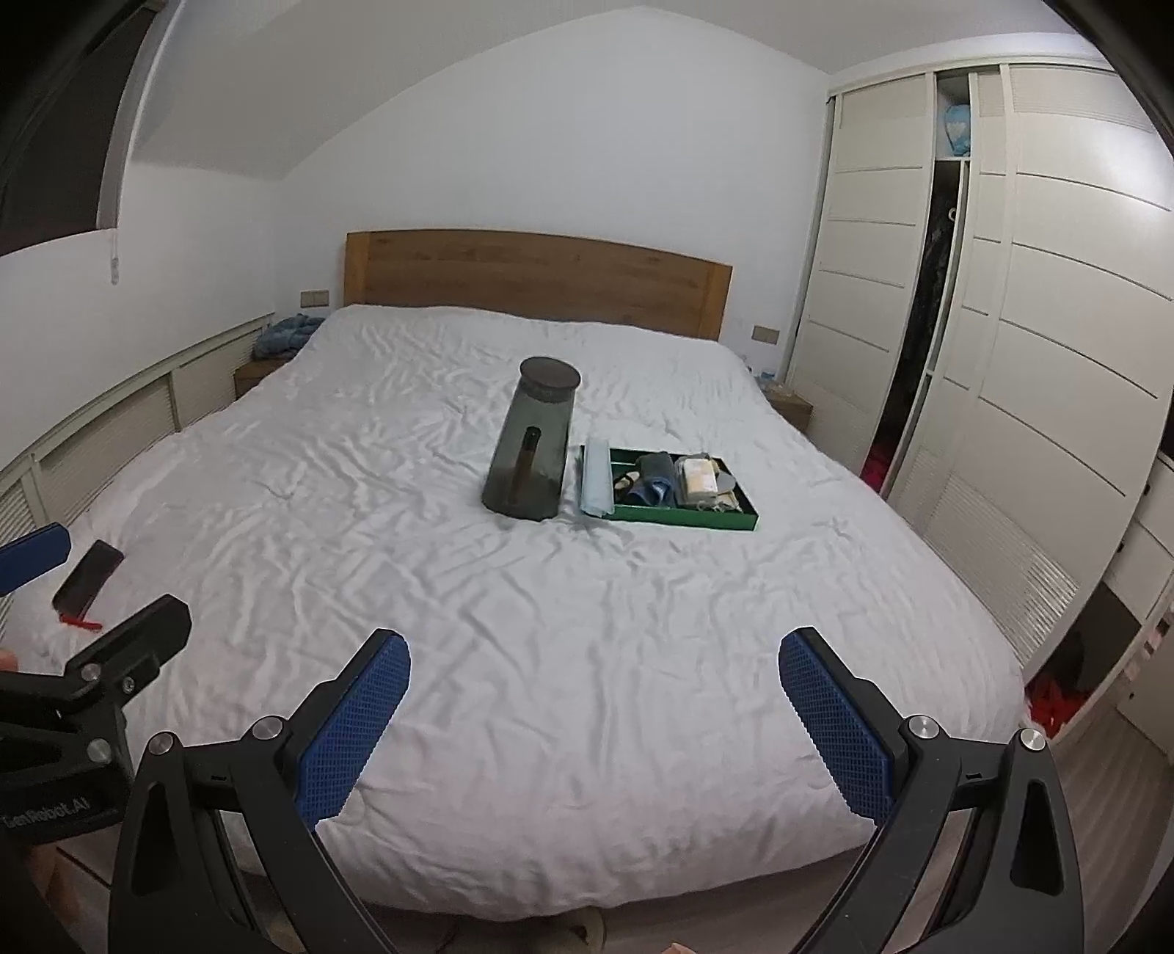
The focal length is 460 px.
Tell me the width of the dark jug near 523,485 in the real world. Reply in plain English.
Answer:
Best guess: 9.1 cm.
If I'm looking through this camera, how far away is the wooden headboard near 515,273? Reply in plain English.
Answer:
It's about 169.3 cm away.
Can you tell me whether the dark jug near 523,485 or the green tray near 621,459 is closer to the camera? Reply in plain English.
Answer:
The dark jug.
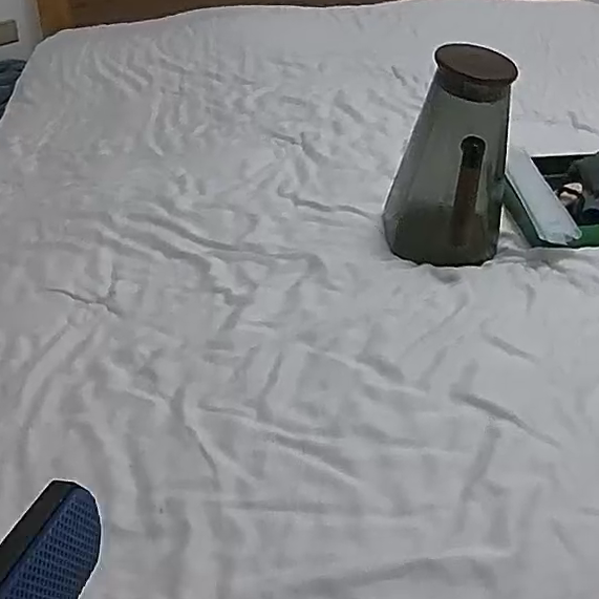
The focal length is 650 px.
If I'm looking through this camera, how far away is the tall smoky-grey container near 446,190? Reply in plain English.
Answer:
It's about 62.6 cm away.
